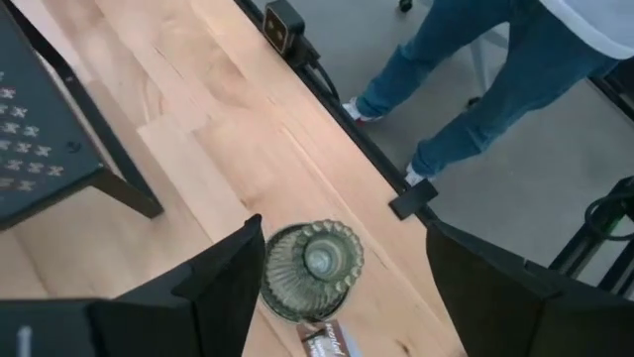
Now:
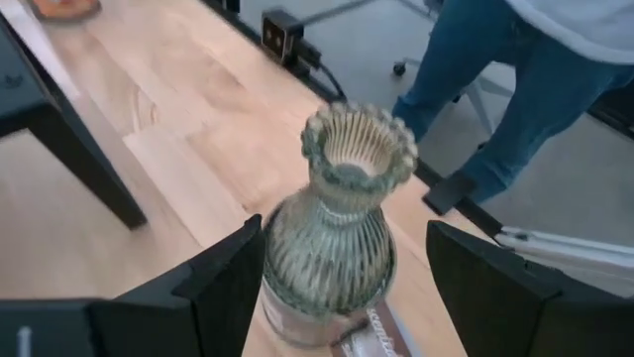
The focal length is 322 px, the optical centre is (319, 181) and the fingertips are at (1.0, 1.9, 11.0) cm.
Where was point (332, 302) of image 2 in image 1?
[304, 312]
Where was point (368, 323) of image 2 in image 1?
[325, 332]
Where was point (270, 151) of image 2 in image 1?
[267, 150]
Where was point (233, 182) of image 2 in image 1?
[234, 179]
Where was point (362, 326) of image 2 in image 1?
[322, 332]
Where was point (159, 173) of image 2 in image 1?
[171, 166]
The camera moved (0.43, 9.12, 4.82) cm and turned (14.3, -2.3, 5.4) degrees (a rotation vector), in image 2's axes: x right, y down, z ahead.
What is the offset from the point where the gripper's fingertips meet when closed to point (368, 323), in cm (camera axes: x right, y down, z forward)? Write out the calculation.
Match in image 1: (325, 332)
Lens distortion: small
Corrected for the turn = (325, 332) rotated by (-14.3, 2.3, -5.4) degrees = (361, 444)
Disparity in y = 444 - 323 = 121 px
Pixels from centre = 444 - 181 = 263 px
Depth = (focal length × move down - pixels from centre × move ahead) / disparity = (322 × 9.12 - 263 × 4.82) / 121 = (2936.64 - 1267.66) / 121 = 1668.98 / 121 = 13.8 cm
Right of the camera = (x - centre x) × depth / focal length = (368 - 319) × 13.8 / 322 = 2.1 cm
Down from the camera = (y - centre y) × depth / focal length = (323 - 181) × 13.8 / 322 = 6.1 cm
Offset = (right, down, depth) - fingertips = (2.1, 6.1, 13.8) - (1.0, 1.9, 11.0) = (1.1, 4.2, 2.8) cm
Would the fingertips close on that exact spot? no
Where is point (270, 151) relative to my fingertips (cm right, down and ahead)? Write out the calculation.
Match in image 1: (267, 150)
Lens distortion: small
Corrected for the turn = (267, 150) rotated by (-14.3, 2.3, -5.4) degrees = (281, 235)
Disparity in y = 235 - 151 = 84 px
Pixels from centre = 235 - 181 = 54 px
Depth = (focal length × move down - pixels from centre × move ahead) / disparity = (322 × 9.12 - 54 × 4.82) / 84 = (2936.64 - 260.28) / 84 = 2676.36 / 84 = 31.9 cm
Right of the camera = (x - centre x) × depth / focal length = (270 - 319) × 31.9 / 322 = -4.9 cm
Down from the camera = (y - centre y) × depth / focal length = (151 - 181) × 31.9 / 322 = -3.0 cm
Offset = (right, down, depth) - fingertips = (-4.9, -3.0, 31.9) - (1.0, 1.9, 11.0) = (-5.9, -4.9, 20.9) cm
Would the fingertips close on that exact spot? no
